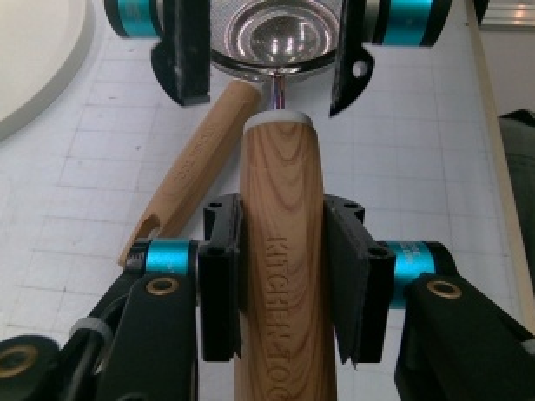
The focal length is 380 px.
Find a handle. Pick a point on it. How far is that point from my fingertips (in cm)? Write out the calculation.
Where the fingertips would meet: pixel (277, 228), depth ~ 11.2 cm
Handle: pixel (193, 172), depth ~ 19.3 cm
Ahead = object depth - fingertip depth = 19.3 - 11.2 = 8.1 cm
Right of the fingertips ~ -3.5 cm
Down from the fingertips ~ -2.4 cm
Total distance = sqrt(ahead**2 + right**2 + down**2) = sqrt(8.1**2 + (-3.5)**2 + (-2.4)**2) = 9.1 cm
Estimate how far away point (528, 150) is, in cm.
28.0
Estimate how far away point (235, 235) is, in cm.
7.5
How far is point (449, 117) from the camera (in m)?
0.215
